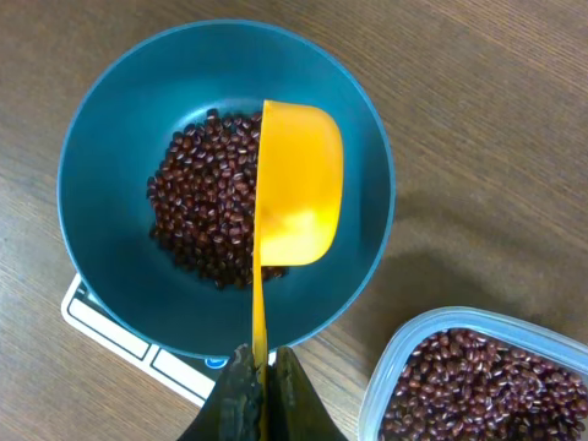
Operator: Sideways and up-down adjustment to point the claw at the bowl at pixel (222, 65), in inches?
Robot: The offset is 1.1 in left and 2.2 in up.
Operator: Could you tell me the side and height adjustment to line the gripper up with the scale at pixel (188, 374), in inches?
Robot: Go 2.3 in left and 5.8 in down.
Operator: From the fingertips, how far forward (along the gripper axis) is the bowl at pixel (222, 65), in inches?
Robot: Roughly 6.8 in.
Operator: Given the gripper's current pointing direction, how far ahead of the fingertips is the scale, in inches?
Robot: Looks like 5.5 in.
